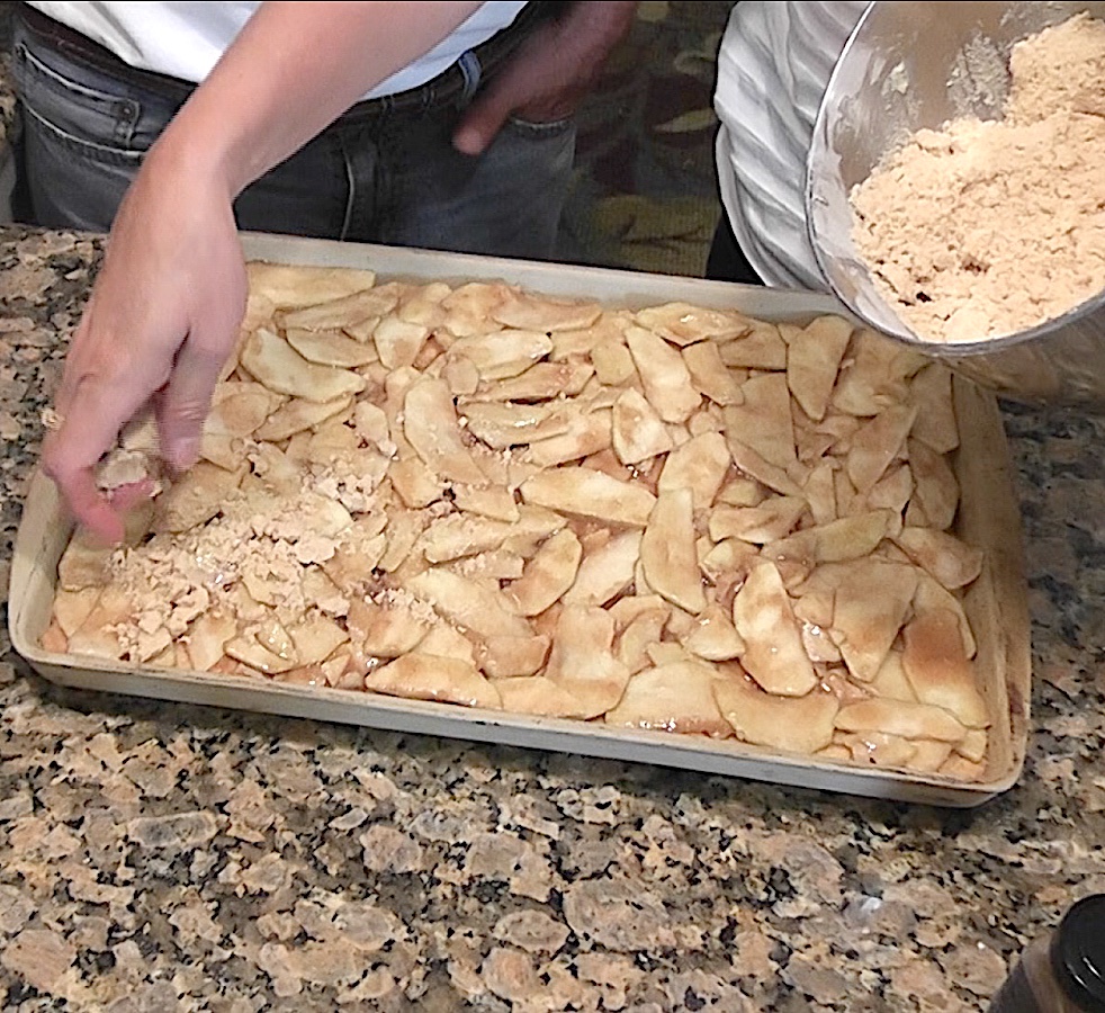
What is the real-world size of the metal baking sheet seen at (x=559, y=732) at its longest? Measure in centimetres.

About 47.0 cm.

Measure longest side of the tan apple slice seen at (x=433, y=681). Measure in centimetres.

About 6.0 cm.

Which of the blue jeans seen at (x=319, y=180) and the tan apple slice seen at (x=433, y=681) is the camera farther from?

The blue jeans.

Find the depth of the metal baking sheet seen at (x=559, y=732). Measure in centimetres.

About 100.5 cm.

